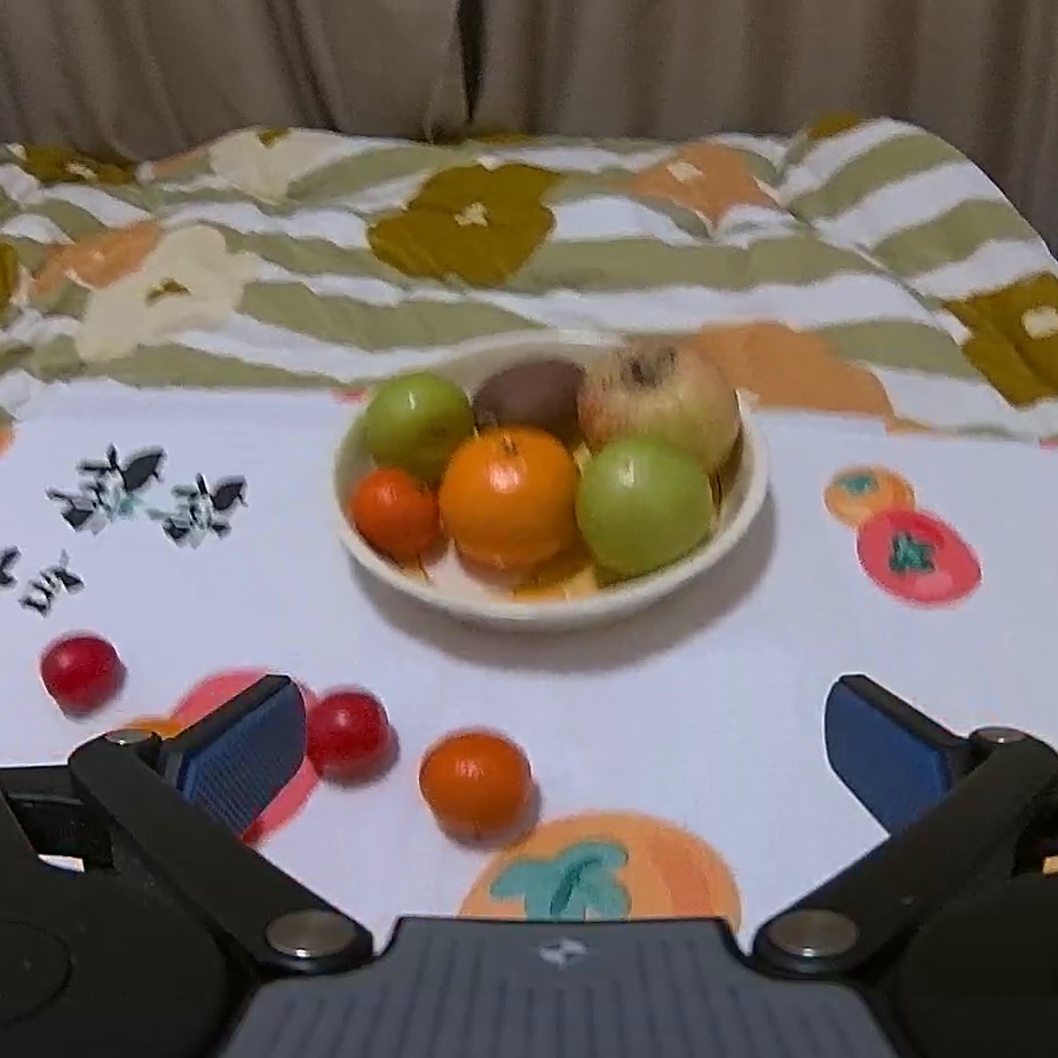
### How far away does the bowl located at (484,602) sit from the point where this was shot in cm?
31.1

### How far away does the round green apple located at (644,495) sit from the point where this was shot in cm?
31.8

### Can you tell whether the round green apple located at (644,495) is broader than 2.3 centimetres?
Yes.

### Estimate the true distance between the bowl located at (484,602) and the round green apple located at (644,495). Give it in cm.
7.1

